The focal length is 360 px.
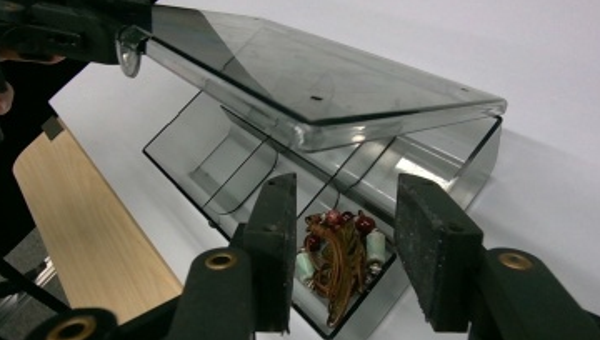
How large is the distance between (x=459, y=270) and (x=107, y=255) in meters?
0.31

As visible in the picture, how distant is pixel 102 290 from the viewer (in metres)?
0.29

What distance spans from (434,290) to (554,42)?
0.22 metres

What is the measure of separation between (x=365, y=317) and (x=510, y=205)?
0.10 m

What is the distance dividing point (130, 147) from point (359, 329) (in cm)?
27.2

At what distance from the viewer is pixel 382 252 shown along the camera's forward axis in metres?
0.17

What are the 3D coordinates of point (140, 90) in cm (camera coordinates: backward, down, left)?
(-38.4, -8.2, 16.4)

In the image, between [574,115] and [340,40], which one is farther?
[340,40]

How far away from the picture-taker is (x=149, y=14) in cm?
21.6

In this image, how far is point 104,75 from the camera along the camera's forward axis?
0.44m

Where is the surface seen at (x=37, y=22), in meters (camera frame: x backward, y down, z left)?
(-0.180, -0.071, 0.125)

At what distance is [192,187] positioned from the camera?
27.2 cm

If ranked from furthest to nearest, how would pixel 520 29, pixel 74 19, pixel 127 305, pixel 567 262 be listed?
pixel 127 305
pixel 520 29
pixel 74 19
pixel 567 262

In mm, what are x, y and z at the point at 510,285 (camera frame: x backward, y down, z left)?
(-61, 20, -37)

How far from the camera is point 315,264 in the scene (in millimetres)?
194

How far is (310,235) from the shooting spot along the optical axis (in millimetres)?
201

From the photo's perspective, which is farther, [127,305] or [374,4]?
[374,4]

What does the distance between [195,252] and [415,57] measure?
0.669ft

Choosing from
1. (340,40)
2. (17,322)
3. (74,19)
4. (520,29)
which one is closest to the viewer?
(74,19)

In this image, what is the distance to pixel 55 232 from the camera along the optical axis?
0.35 meters

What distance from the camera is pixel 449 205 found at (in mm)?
84

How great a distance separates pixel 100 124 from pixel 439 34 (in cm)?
33.1

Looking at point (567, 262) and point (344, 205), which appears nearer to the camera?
point (567, 262)
